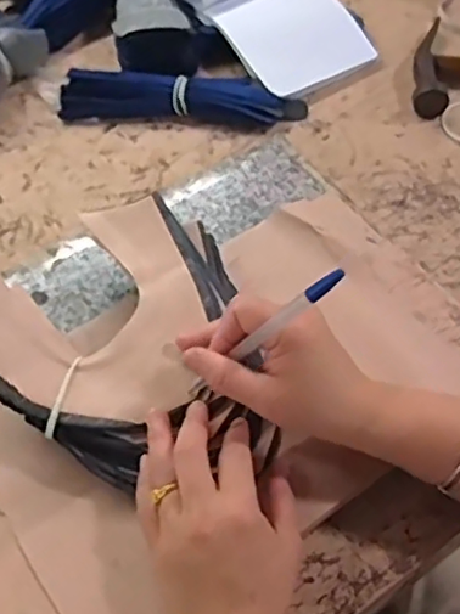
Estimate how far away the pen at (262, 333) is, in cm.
41.0
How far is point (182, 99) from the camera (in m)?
0.646
